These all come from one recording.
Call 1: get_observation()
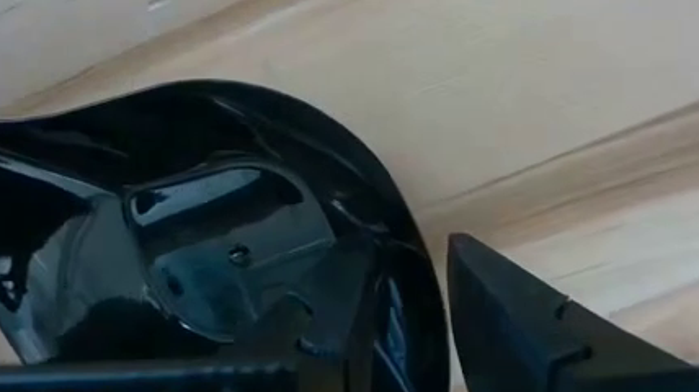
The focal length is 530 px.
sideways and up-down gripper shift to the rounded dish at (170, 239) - 2.1in left / 0.0in up.
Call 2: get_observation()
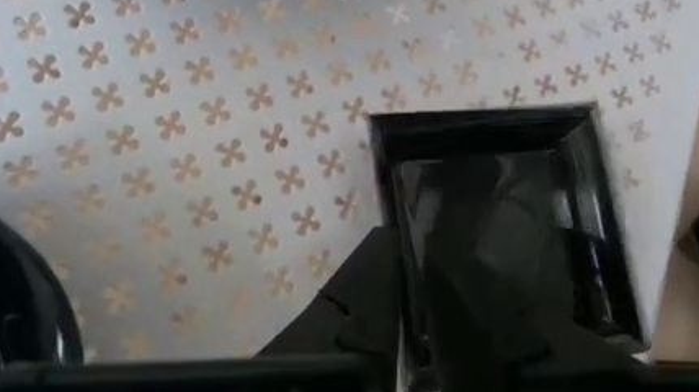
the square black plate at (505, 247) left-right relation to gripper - Right.
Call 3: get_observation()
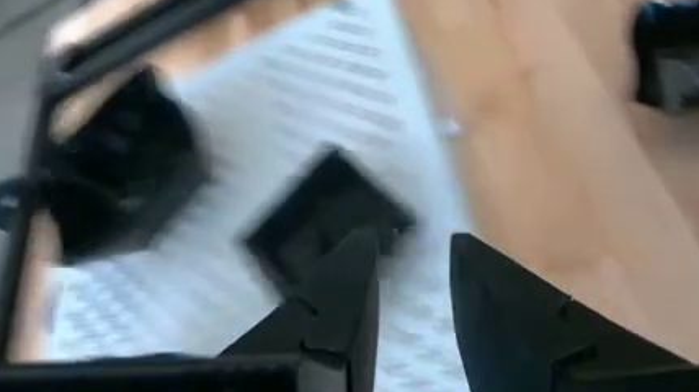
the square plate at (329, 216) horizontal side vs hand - Left.
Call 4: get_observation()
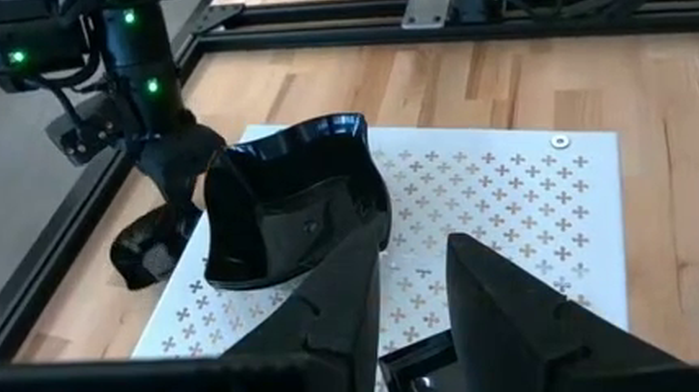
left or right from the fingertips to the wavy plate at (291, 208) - Left.
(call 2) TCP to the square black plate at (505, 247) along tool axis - 0.8in.
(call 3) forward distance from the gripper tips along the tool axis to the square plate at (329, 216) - 4.2in.
